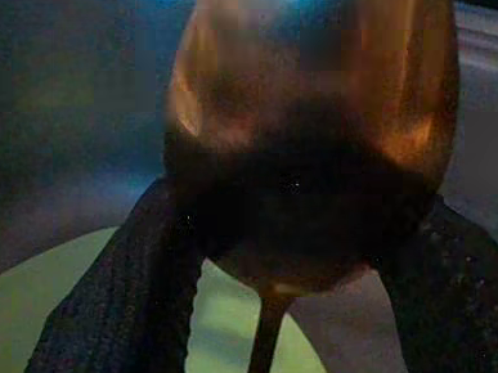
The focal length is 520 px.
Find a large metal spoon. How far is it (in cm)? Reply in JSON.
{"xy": [314, 89], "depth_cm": 7.4}
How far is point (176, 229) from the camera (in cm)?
8.4
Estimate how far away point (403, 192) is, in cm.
7.9
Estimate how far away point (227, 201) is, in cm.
8.3
